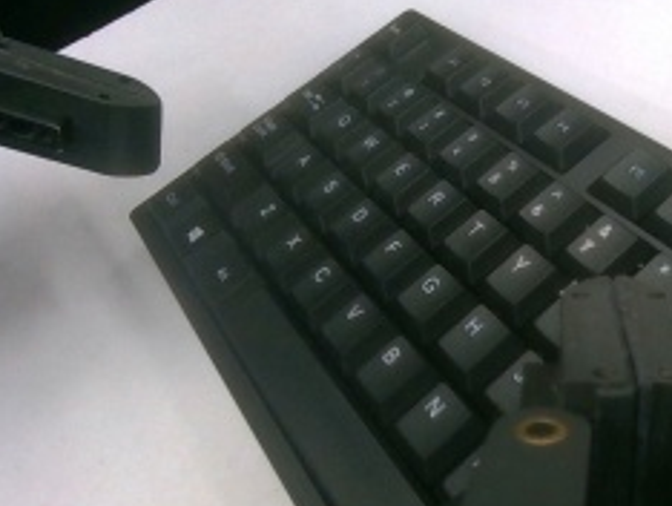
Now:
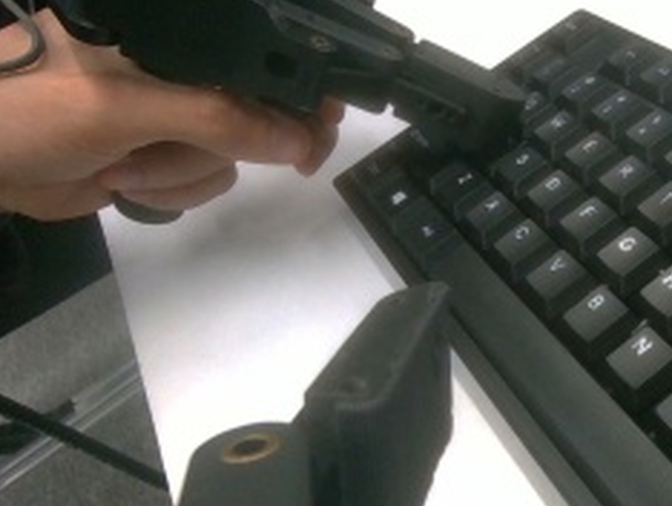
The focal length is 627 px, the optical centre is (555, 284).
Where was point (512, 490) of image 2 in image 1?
out of view
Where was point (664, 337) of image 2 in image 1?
[460, 395]
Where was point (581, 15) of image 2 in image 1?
[408, 17]
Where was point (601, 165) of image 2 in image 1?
[412, 191]
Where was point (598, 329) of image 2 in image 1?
[392, 388]
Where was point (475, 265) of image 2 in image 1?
[269, 315]
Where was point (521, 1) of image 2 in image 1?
out of view
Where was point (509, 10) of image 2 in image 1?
[347, 7]
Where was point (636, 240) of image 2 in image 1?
[439, 279]
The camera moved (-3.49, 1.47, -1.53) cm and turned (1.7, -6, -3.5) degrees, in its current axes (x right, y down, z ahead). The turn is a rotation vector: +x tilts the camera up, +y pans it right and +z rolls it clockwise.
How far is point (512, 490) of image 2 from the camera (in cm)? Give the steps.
Same point in image 1: out of view, so can't triangulate
Depth ≈ 16.2 cm
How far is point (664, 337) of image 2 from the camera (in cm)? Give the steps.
Same point in image 1: (460, 395)
Lens distortion: small
With the camera's turn undone = (460, 395) rotated by (-1.7, 6, 3.5) degrees = (519, 409)
Disparity in x = 519 − 664 = -145 px
Pixels from centre = 519 − 555 = -36 px
Depth = (focal length × move right − pixels from centre × move ahead) ÷ disparity = (627 × (-3.49) − (-36) × (-1.53)) ÷ (-145) = (-2188.23 − 55.08) ÷ (-145) = -2243.31 ÷ (-145) = 15.5 cm
